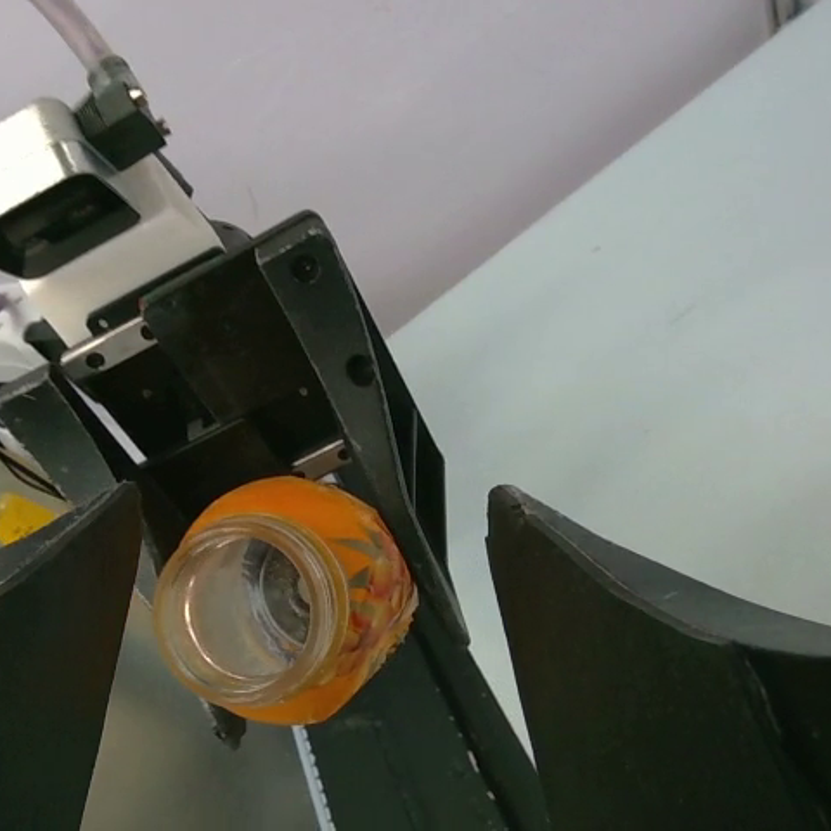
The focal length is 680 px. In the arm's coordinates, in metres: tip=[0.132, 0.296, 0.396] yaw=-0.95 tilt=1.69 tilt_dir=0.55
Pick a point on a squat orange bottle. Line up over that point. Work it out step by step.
Squat orange bottle: at (284, 592)
Where the gripper would land: (371, 554)
Error right in the picture ≈ -0.022 m
Error up in the picture ≈ -0.005 m
Picture right, in the arm's axes = (cos(yaw), sin(yaw)) = (cos(-0.95), sin(-0.95)) = (0.582, -0.813)
Picture up, in the arm's axes = (-sin(yaw), cos(yaw)) = (0.813, 0.582)
Move = error right * picture right + error up * picture up = -0.022 * (0.582, -0.813) + (-0.005) * (0.813, 0.582) = (-0.017, 0.015) m
Goal = tip + move = (0.132, 0.296) + (-0.017, 0.015) = (0.115, 0.311) m
Distance to move = sqrt((-0.017)^2 + 0.015^2) = 0.023 m
Lined up before the move (within 0.02 m)? 0.023 >= 0.02, so no
